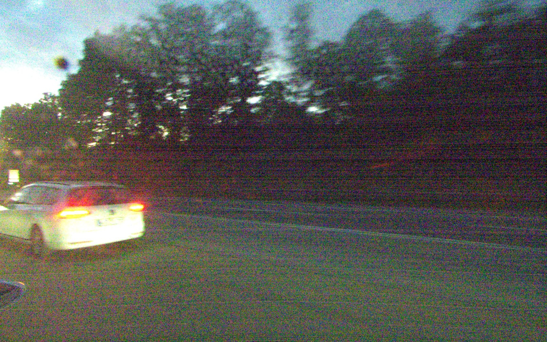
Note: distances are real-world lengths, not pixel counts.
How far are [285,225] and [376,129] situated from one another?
2262 cm

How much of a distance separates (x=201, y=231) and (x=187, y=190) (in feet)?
71.4

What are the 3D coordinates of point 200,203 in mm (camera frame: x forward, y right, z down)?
(17950, -4736, 1686)

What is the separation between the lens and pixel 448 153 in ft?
67.8

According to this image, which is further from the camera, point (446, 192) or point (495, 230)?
point (446, 192)

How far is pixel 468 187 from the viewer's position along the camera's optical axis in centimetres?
1829

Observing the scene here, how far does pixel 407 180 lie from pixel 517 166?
6.47 metres

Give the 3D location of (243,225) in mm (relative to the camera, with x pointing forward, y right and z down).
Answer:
(9265, -1017, 1576)

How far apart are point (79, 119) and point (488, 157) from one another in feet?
196

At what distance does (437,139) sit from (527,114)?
8.06 m

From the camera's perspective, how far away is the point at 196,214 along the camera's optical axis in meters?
12.3

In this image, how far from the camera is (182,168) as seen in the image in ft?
115

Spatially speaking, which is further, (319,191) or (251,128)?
(251,128)

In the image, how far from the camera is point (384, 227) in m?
8.92

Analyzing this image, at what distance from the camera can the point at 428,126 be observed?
84.3ft

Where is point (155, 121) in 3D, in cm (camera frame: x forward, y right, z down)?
(4872, -2066, -915)

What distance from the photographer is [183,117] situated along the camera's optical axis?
4238cm

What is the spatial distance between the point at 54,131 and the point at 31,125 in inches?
275

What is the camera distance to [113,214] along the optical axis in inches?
173

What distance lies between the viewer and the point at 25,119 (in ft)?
247

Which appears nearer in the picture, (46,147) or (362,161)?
(362,161)

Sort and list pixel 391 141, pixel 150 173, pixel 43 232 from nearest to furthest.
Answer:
pixel 43 232 < pixel 391 141 < pixel 150 173

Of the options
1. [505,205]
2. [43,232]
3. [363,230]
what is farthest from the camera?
[505,205]
